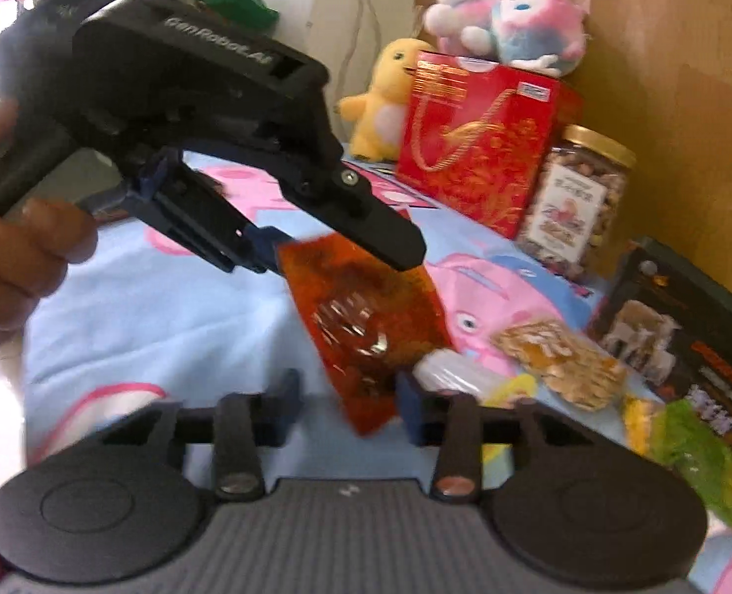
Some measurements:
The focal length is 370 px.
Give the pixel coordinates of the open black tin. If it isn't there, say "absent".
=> absent
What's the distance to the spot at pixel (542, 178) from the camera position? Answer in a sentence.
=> I'd say 34.9 cm.
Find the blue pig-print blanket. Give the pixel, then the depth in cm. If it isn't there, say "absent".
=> (159, 314), 18.9 cm
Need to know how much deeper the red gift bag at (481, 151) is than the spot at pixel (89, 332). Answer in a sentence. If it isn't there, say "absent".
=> The red gift bag at (481, 151) is 23.6 cm farther back.
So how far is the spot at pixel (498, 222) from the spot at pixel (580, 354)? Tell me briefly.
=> Approximately 24.0 cm.
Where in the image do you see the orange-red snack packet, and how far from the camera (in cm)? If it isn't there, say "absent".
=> (362, 314), 15.1 cm
